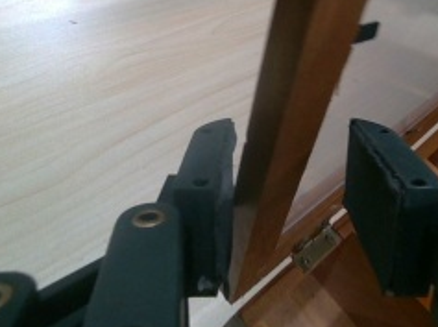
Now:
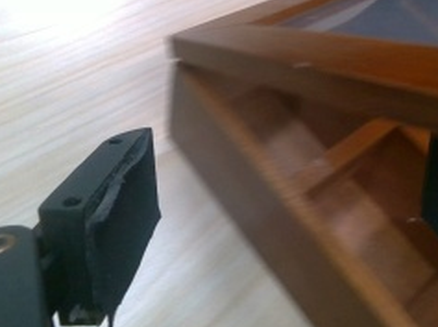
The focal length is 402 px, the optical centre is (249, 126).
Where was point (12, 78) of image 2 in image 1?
[0, 263]
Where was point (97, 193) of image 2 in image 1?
on the gripper
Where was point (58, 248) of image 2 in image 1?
on the gripper
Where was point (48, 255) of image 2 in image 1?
on the gripper
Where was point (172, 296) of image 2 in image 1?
out of view
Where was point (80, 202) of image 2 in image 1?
on the gripper
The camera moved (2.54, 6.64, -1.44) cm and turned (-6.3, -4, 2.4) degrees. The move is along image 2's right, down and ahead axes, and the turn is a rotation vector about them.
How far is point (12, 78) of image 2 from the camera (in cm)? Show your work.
In image 1: (0, 263)
Lens distortion: small
Without the rotation = (0, 263) rotated by (6.3, 4, -2.4) degrees = (49, 220)
Shift in y = 220 - 78 = 142 px
Pixels from centre = 220 - 126 = 94 px
Depth = (focal length * move down - pixels from centre * move ahead) / shift = (402 * 6.64 - 94 * (-1.44)) / 142 = (2669.28 - (-135.36)) / 142 = 2804.64 / 142 = 19.8 cm
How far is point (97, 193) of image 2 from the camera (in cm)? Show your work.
In image 1: it moves with the camera, so can't triangulate
Depth by eye: about 6.6 cm
